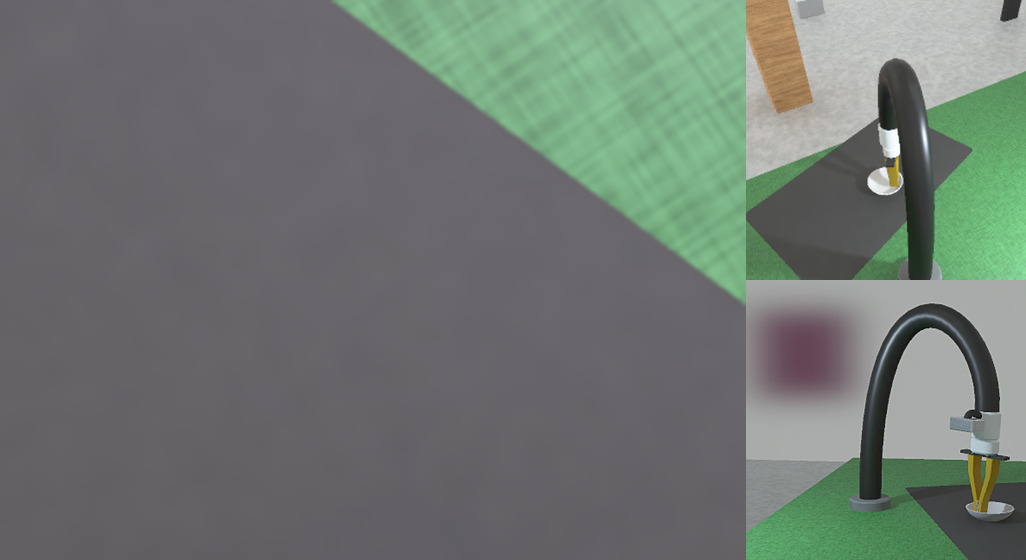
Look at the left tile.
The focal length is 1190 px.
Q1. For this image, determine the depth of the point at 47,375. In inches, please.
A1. 7.1

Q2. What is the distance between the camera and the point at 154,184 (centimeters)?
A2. 18.3

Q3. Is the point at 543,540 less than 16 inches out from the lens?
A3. yes

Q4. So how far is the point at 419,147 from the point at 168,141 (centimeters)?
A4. 3.8

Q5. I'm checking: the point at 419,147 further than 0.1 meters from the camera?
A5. yes

